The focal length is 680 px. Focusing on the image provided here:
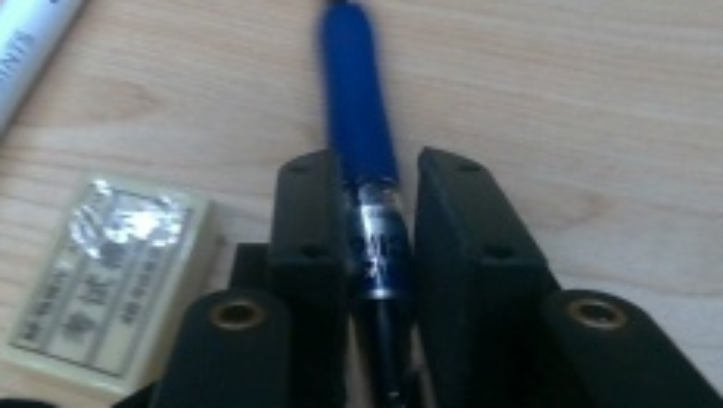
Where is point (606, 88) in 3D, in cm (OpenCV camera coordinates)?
(4.6, -2.2, 13.2)

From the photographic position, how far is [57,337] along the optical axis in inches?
3.67

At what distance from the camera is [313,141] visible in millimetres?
122

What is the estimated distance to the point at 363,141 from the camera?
10.0cm

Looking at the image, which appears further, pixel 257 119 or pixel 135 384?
pixel 257 119

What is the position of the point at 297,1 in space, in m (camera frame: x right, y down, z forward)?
(-0.014, -0.043, 0.140)

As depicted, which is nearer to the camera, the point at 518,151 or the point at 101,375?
the point at 101,375

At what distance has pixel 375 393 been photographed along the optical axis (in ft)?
0.272

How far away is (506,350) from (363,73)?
2.44 inches

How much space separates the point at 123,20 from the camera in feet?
0.447

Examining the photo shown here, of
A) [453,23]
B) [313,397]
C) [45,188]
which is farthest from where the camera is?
[453,23]

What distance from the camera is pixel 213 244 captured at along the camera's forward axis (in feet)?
0.364

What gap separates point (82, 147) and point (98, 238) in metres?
0.029

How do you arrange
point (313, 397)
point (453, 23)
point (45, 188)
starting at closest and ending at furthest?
point (313, 397)
point (45, 188)
point (453, 23)

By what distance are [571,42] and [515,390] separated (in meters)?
0.084

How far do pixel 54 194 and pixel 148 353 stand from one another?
4.1cm

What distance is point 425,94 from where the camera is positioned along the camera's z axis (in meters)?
0.130

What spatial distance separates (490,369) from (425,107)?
0.209ft

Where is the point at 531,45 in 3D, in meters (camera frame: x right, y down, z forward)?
(0.034, -0.032, 0.137)

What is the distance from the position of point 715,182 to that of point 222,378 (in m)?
0.099

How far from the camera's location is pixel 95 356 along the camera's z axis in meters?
0.092

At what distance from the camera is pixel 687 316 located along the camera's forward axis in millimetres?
112

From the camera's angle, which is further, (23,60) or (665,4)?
(665,4)
